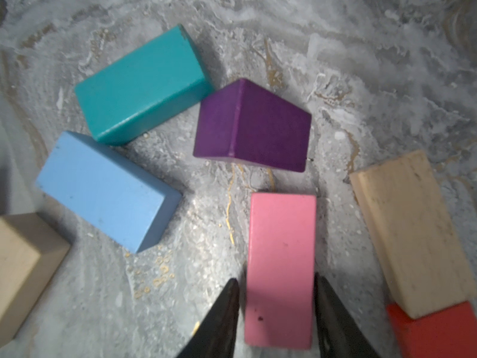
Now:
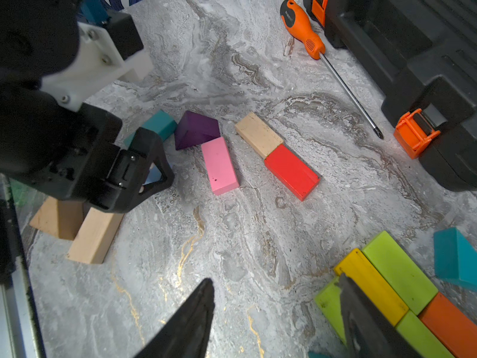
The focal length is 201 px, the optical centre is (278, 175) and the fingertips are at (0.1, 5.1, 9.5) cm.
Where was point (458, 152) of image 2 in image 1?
out of view
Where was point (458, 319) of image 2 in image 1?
out of view
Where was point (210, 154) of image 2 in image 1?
[270, 243]
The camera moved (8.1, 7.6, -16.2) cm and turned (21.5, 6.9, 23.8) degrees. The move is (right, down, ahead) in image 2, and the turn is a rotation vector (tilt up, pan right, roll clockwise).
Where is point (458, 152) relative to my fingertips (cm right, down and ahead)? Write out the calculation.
Same point in image 1: out of view, so can't triangulate
Estimated depth ~ 17.7 cm
Right of the camera ~ 16.0 cm
Down from the camera ~ -1.9 cm
From the fingertips = (right, down, depth) - fingertips = (16.0, -1.9, 17.7) - (0.1, 5.1, 9.5) = (15.9, -7.0, 8.2) cm
Between the fingers? no
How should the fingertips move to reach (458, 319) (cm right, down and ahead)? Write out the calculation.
Same point in image 1: out of view, so can't triangulate
Estimated depth ~ 16.4 cm
Right of the camera ~ 14.8 cm
Down from the camera ~ 11.0 cm
From the fingertips = (right, down, depth) - fingertips = (14.8, 11.0, 16.4) - (0.1, 5.1, 9.5) = (14.7, 5.9, 6.9) cm
Between the fingers? no
